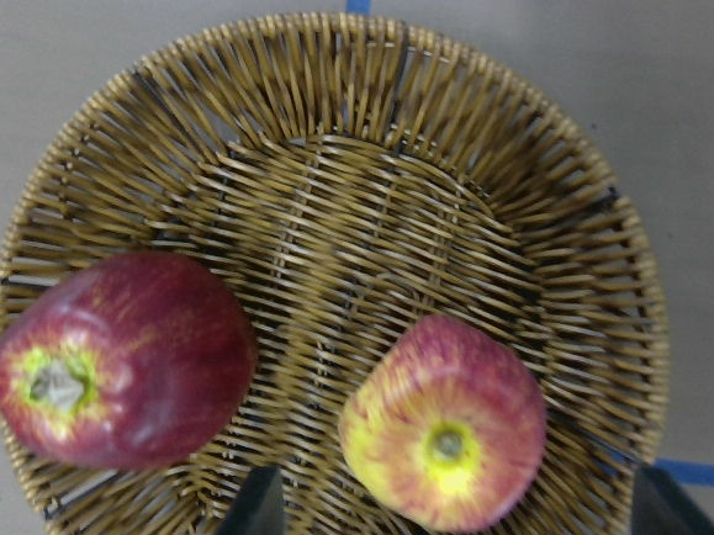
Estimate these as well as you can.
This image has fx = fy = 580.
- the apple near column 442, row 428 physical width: 6.5 centimeters.
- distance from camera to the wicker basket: 25.1 centimeters.
